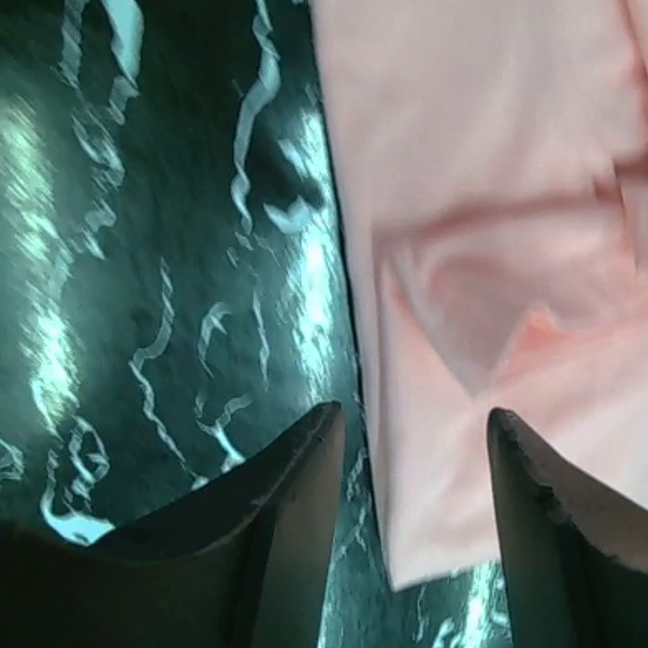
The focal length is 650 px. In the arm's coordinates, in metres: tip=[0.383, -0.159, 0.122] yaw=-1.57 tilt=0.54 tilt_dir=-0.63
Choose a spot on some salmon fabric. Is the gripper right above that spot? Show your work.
Salmon fabric: pixel (599, 244)
Going straight down, the gripper lands at: (321, 273)
Offset right in the image ≈ 0.104 m
Offset up in the image ≈ 0.009 m
Image right, in the arm's axes = (cos(yaw), sin(yaw)) = (cos(-1.57), sin(-1.57)) = (0.001, -1.000)
Image up, in the arm's axes = (-sin(yaw), cos(yaw)) = (1.000, 0.001)
Move = offset right · image right + offset up · image up = 0.104 · (0.001, -1.000) + 0.009 · (1.000, 0.001) = (0.009, -0.104) m
New position = tip + move = (0.383, -0.159) + (0.009, -0.104) = (0.392, -0.263) m
Length of the move = √(0.009² + (-0.104)²) = 0.104 m
Lined up (within 0.02 m)? 0.104 ≥ 0.02, so no
